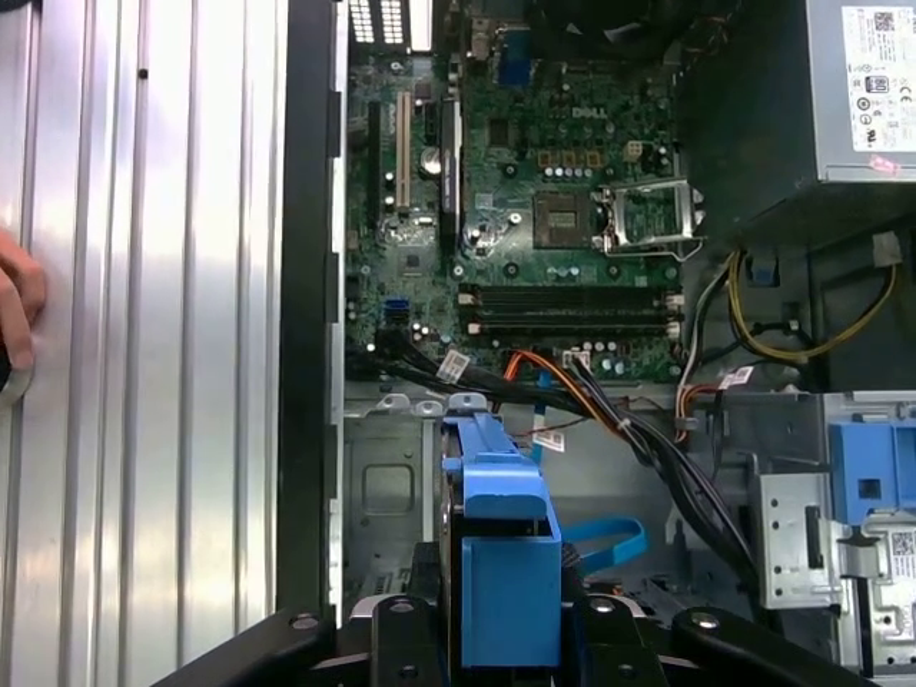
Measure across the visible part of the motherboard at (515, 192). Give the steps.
Physical size ≈ 22.4 cm
Opposite edges: (508, 353), (523, 30)
Size in the image = sqrt((523 - 508)^2 + (353 - 30)^2) = 323 px
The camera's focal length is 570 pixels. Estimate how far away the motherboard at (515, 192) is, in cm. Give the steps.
Distance = focal length * physical size / size in the image = 570 * 22.4 / 323 = 39.5 cm
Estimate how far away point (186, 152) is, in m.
0.428
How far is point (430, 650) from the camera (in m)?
0.098
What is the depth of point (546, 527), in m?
0.125
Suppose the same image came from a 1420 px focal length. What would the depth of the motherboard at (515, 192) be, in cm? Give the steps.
Distance = focal length * physical size / size in the image = 1420 * 22.4 / 323 = 98.5 cm
